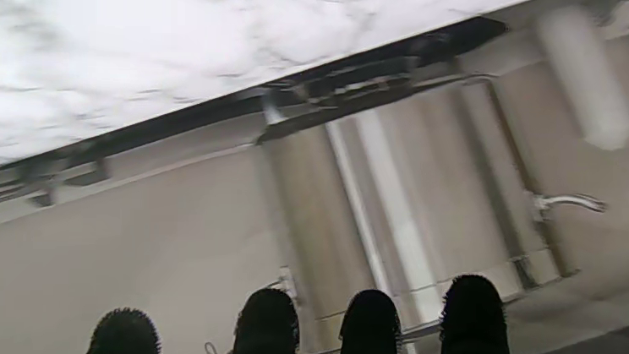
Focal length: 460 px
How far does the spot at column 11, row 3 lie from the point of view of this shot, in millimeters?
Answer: 248 millimeters
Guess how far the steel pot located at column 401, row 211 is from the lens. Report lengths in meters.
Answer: 0.474 meters
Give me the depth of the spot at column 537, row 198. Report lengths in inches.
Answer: 17.9 inches
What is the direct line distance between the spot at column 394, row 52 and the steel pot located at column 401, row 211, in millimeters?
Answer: 169 millimeters
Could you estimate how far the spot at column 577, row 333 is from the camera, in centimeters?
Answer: 42.2 centimeters
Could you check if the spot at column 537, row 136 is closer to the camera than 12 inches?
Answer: no
